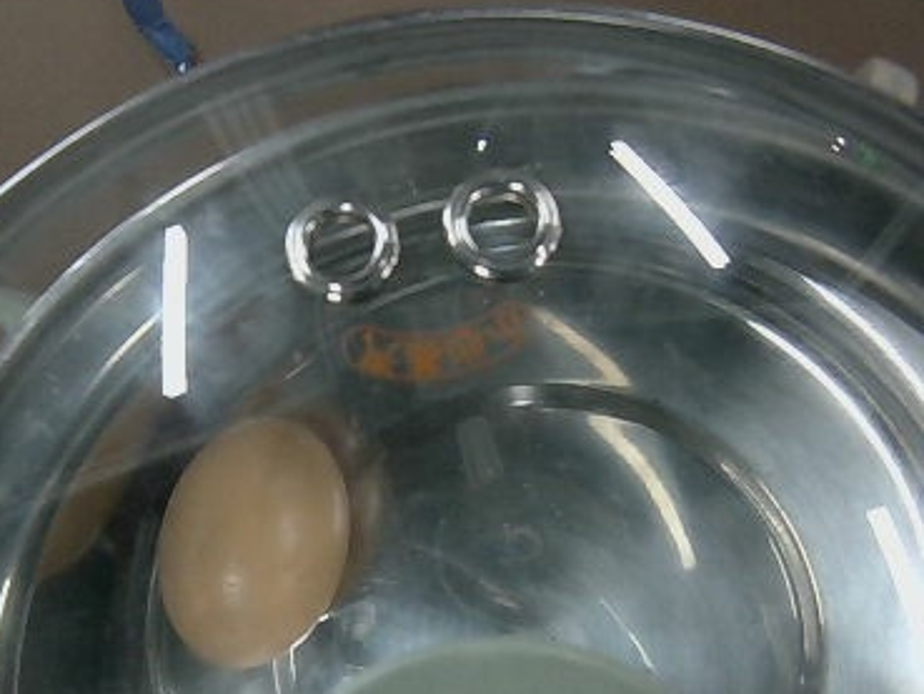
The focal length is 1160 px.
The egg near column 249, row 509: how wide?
37 mm
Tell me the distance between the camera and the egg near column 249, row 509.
224 mm
